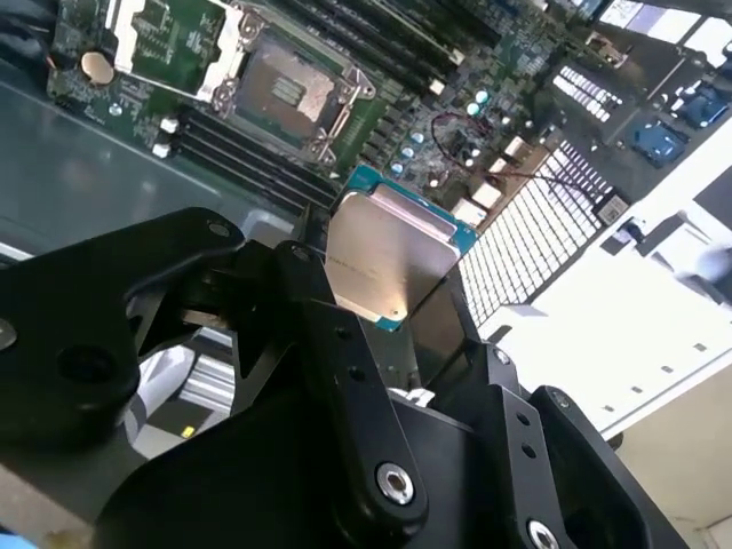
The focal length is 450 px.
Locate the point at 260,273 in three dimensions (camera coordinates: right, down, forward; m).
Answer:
(-0.025, 0.000, 0.106)

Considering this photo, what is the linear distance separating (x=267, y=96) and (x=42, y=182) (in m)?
0.144

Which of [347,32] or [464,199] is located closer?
[347,32]

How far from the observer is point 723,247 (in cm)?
38.7

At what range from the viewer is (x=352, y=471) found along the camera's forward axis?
6.0cm

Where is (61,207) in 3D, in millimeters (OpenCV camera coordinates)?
(-171, -37, 251)

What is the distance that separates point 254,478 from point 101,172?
29.2 cm

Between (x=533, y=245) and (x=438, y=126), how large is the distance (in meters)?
0.116

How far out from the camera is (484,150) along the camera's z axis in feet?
1.051

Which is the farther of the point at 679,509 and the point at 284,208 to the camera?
the point at 679,509

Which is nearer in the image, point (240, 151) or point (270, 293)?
point (270, 293)

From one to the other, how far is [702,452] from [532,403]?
2.508 m

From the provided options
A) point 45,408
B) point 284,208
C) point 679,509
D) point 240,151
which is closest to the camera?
point 45,408

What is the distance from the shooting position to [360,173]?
0.131 m

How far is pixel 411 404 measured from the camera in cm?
8.8

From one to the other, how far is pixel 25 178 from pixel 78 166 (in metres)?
0.036

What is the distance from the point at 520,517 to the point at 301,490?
0.107 ft

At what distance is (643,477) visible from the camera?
2.137 m

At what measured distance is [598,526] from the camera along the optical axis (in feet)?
0.287

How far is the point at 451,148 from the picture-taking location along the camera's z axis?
322 millimetres

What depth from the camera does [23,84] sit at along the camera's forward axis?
0.308 m

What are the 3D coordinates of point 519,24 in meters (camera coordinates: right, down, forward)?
(0.096, -0.154, 0.277)

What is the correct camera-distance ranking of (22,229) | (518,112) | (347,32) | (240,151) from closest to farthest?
1. (22,229)
2. (347,32)
3. (518,112)
4. (240,151)
